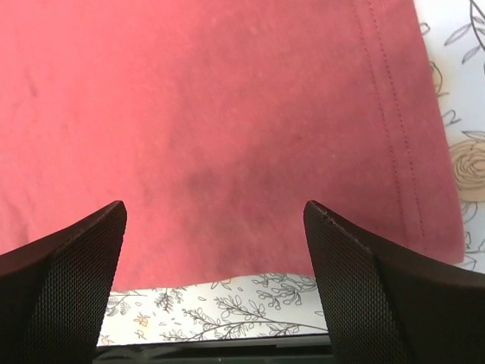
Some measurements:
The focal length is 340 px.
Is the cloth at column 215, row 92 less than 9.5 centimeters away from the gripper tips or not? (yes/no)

Yes

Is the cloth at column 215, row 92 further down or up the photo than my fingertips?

Up

